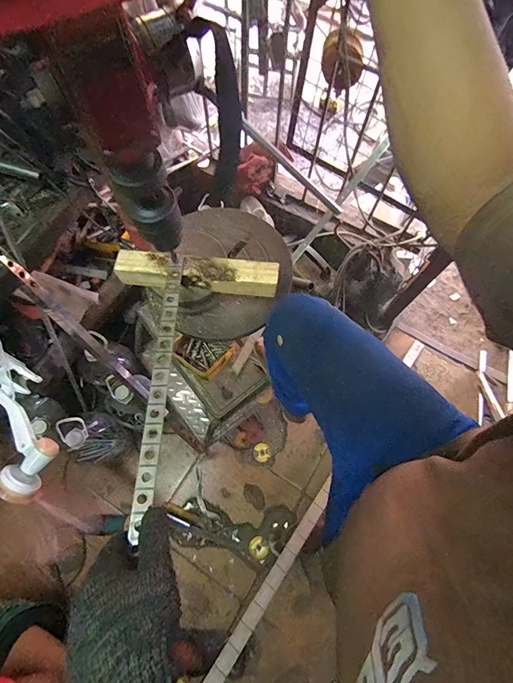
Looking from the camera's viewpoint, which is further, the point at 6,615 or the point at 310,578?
the point at 310,578

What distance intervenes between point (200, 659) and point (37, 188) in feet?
4.304

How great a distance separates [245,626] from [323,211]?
1.194 meters

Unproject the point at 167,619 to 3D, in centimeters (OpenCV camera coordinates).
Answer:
(-6.8, 21.1, 26.9)

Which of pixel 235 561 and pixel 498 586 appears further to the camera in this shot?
pixel 235 561

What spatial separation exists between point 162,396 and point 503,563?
0.328 metres

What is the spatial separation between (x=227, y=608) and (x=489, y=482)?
1185 millimetres

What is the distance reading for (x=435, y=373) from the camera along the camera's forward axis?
1.455 metres

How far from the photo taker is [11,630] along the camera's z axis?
2.919 feet

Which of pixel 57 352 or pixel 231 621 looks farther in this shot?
pixel 231 621

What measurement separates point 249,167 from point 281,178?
15.3 cm

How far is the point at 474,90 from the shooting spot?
24.5 centimetres

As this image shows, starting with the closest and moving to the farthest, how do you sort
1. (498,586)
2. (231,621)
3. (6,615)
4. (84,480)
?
(498,586), (6,615), (231,621), (84,480)

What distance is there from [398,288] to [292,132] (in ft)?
2.071

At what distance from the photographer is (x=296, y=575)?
1.188m

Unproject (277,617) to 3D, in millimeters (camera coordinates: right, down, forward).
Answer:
(68, 892, 1145)

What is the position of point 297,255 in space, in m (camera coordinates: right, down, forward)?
(0.129, -0.273, 1.123)

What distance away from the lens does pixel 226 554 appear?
3.921ft

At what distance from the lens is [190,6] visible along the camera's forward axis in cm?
27.4

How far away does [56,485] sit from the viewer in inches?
47.60

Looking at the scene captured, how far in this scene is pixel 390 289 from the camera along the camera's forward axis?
4.240 feet

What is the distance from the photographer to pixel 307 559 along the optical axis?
3.939ft

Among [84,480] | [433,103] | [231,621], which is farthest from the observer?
[84,480]
